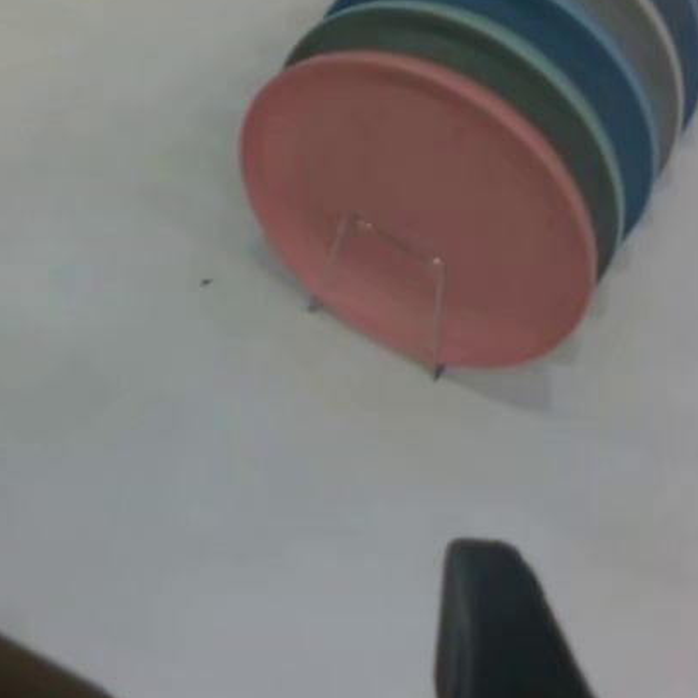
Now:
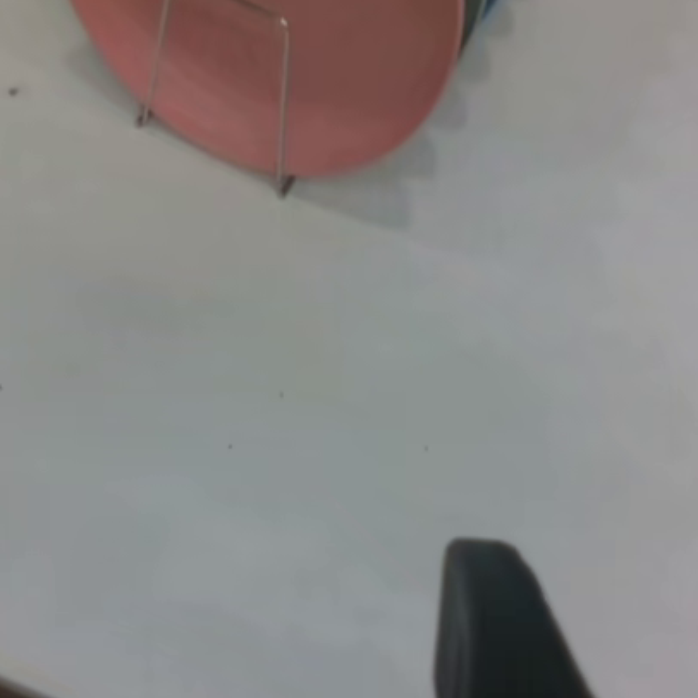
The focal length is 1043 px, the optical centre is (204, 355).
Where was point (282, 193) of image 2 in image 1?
[436, 376]
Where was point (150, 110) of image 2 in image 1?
[321, 301]
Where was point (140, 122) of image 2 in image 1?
[311, 309]
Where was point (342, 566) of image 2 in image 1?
out of view
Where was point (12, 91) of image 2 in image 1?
[204, 282]
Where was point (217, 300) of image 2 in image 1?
[376, 477]
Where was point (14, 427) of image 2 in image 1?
[203, 588]
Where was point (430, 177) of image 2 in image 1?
[573, 363]
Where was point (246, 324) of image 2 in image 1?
[402, 500]
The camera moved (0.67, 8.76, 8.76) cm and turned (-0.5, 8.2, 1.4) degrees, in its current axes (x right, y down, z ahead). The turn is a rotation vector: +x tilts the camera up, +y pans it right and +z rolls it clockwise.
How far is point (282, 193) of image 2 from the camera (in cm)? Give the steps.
In image 1: (436, 376)
Lens distortion: small
Without the rotation = (436, 376) rotated by (0.5, -8.2, -1.4) degrees = (283, 363)
Parallax in y = 363 - 193 = 170 px
Pixels from centre = 363 - 355 = 8 px
Depth = (focal length * move down - pixels from centre * move ahead) / parallax = (1043 * 8.76 - 8 * 8.76) / 170 = (9136.68 - 70.08) / 170 = 9066.6 / 170 = 53.3 cm
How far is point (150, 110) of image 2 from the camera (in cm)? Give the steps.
In image 1: (321, 301)
Lens distortion: small
Without the rotation = (321, 301) rotated by (0.5, -8.2, -1.4) degrees = (170, 291)
Parallax in y = 291 - 110 = 181 px
Pixels from centre = 291 - 355 = -64 px
Depth = (focal length * move down - pixels from centre * move ahead) / parallax = (1043 * 8.76 - (-64) * 8.76) / 181 = (9136.68 - (-560.64)) / 181 = 9697.32 / 181 = 53.6 cm
